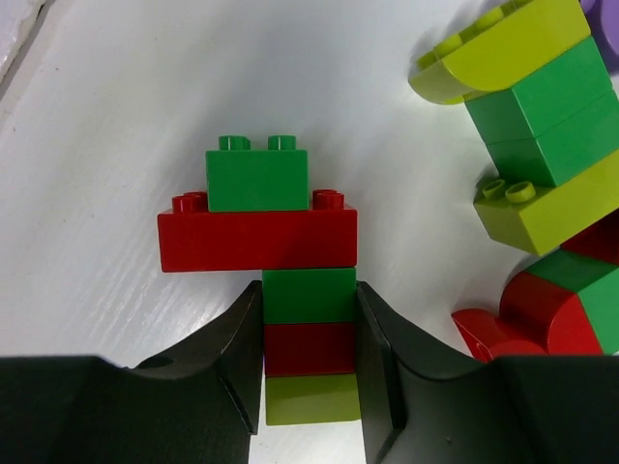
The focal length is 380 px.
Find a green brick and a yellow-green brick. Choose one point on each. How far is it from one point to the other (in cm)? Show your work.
Green brick: pixel (248, 179), depth ≈ 12.0 cm
Yellow-green brick: pixel (534, 226), depth ≈ 13.2 cm
Gap across the image ≈ 9.9 cm
Depth gap = 13.2 - 12.0 = 1.2 cm
Distance = √(gap across the image² + depth gap²) = √(9.9² + 1.2²) = 10.0 cm
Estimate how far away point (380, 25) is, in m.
0.143
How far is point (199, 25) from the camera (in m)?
0.136
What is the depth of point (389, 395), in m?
0.056
